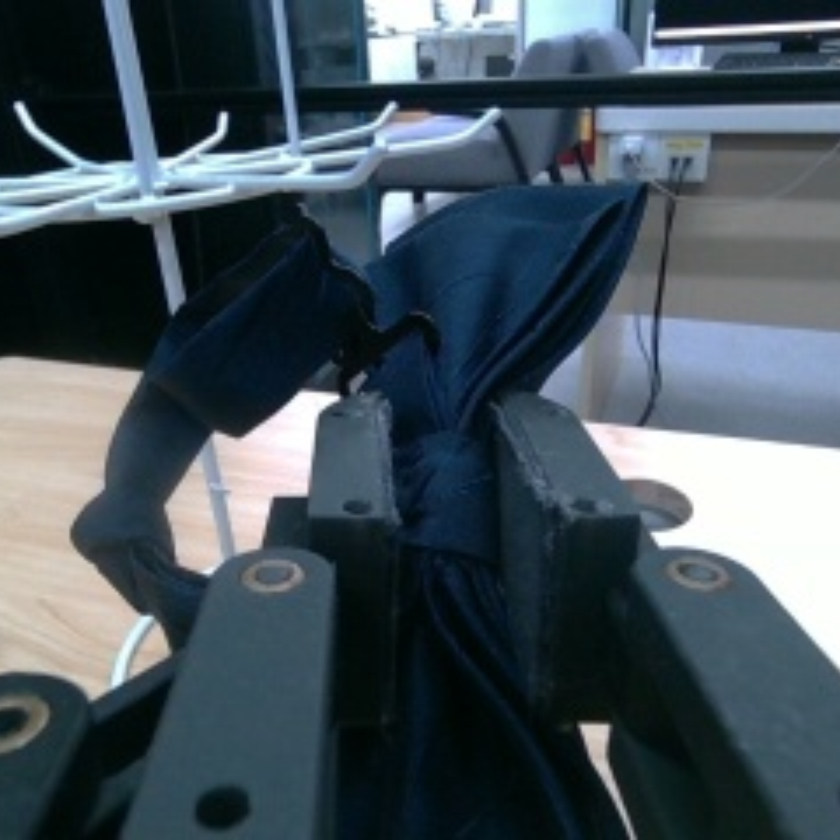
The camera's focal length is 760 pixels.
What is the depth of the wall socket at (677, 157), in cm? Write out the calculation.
True size ≈ 14.2 cm
Endpoints: (621, 157), (708, 157)
Size in pixels = 708 − 621 = 87 px
Distance from the camera = focal length × true size / size in pixels = 760 × 14.2 / 87 = 124.0 cm
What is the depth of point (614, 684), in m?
0.075
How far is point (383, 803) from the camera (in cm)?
8.3
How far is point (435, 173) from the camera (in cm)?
316.1
